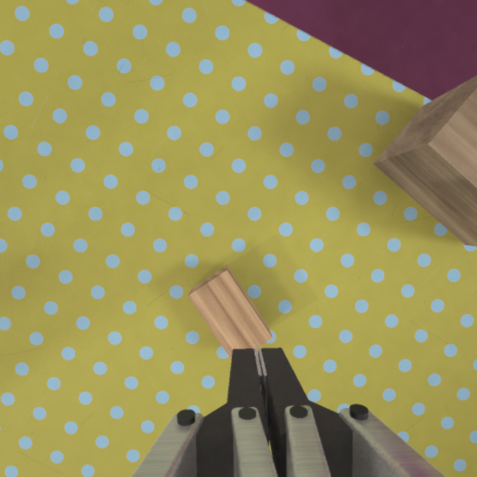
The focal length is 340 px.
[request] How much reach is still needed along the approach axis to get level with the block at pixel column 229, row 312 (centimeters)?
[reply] 7.9 centimeters
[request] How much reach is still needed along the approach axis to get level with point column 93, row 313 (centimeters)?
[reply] 10.1 centimeters
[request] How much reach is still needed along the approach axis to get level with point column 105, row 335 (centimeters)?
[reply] 10.1 centimeters
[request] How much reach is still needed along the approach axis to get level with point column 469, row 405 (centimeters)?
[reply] 9.9 centimeters
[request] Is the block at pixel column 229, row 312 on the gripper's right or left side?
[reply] Left
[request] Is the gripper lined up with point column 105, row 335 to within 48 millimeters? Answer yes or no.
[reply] No
